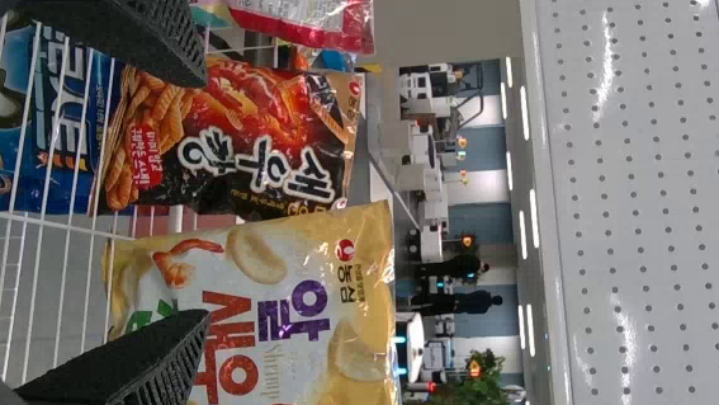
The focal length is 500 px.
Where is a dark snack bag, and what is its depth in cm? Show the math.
Location: (258, 145)
Edge pixels: (116, 130), (354, 148)
Span in the image = sqrt((354 - 116)^2 + (148 - 130)^2) = 239 px
Actual span ≈ 20.1 cm
Depth = focal length * actual span / span in the image = 500 * 20.1 / 239 = 42.1 cm
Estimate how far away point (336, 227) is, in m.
0.392
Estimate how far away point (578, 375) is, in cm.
40.0
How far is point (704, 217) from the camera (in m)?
0.412
